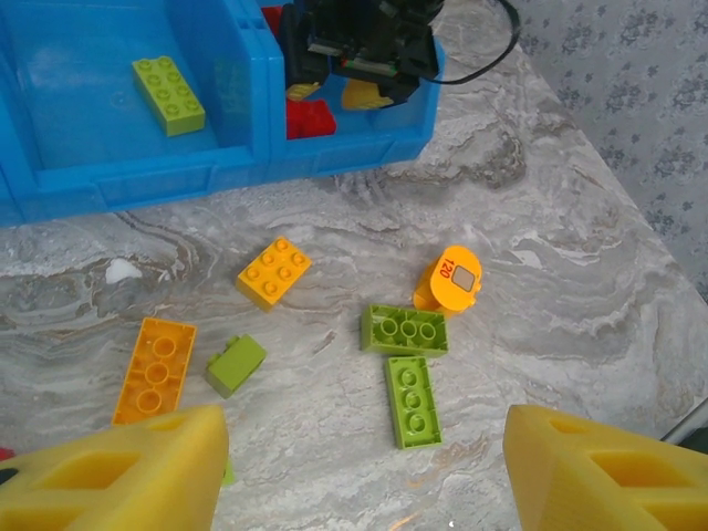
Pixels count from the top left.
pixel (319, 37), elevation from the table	129 mm
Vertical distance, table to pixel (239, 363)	31 mm
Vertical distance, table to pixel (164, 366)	21 mm
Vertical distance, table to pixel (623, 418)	0 mm
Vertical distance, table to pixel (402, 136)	55 mm
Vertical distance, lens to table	300 mm
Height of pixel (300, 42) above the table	107 mm
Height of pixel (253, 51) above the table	111 mm
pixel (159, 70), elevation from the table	22 mm
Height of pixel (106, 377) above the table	0 mm
